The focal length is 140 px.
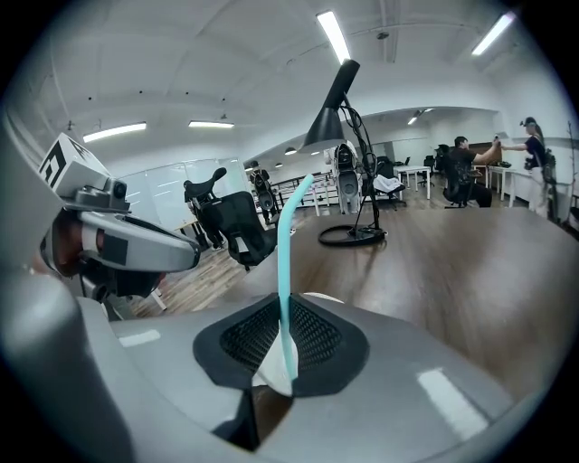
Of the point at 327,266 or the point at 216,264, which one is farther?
the point at 216,264

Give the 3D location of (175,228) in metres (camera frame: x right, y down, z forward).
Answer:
(-2.816, -0.005, 2.924)

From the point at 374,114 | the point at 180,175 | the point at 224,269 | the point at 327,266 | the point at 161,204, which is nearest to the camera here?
the point at 327,266

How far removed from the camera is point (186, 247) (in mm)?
94

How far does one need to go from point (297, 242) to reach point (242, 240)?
0.81 m

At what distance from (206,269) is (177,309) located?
0.88 m

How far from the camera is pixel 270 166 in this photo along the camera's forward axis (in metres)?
4.83

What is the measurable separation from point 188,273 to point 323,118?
2760 millimetres

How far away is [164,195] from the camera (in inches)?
109.11

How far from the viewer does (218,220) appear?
107.8 cm

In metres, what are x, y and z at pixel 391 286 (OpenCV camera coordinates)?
(0.187, 0.104, 0.202)

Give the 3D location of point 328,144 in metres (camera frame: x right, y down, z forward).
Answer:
(0.123, -0.250, 0.361)

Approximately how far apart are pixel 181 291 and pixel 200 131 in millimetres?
4530

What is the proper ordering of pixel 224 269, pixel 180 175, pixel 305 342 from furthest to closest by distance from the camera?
pixel 180 175
pixel 224 269
pixel 305 342

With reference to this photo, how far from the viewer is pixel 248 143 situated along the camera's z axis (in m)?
4.11

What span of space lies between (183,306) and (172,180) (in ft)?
10.90

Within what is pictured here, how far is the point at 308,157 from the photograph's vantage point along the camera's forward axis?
4.17 metres

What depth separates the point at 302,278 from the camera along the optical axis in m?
0.29

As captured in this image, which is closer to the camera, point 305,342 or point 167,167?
point 305,342

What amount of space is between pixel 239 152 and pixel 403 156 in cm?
551.6

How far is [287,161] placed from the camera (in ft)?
14.66

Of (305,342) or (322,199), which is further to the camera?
(322,199)

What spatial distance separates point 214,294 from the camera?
1.42m
